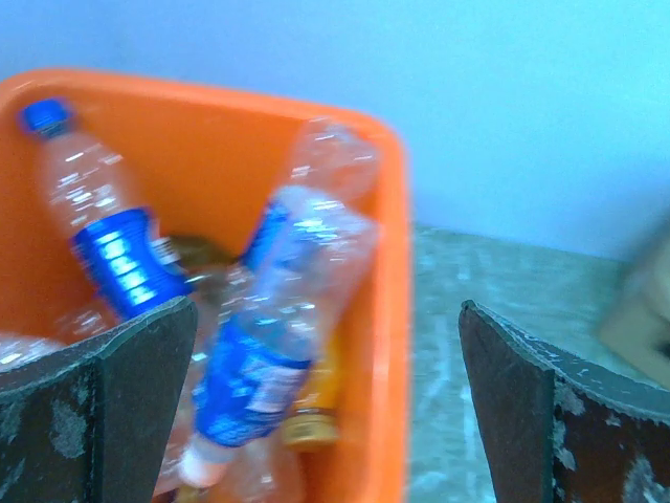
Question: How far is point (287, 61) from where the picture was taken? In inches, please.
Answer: 23.2

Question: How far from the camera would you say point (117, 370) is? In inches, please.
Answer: 3.9

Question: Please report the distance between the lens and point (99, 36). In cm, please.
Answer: 53.5

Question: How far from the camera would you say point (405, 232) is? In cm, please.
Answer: 29.7

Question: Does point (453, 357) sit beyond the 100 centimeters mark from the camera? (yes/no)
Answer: no

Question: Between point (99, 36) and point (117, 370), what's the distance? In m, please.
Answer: 0.567

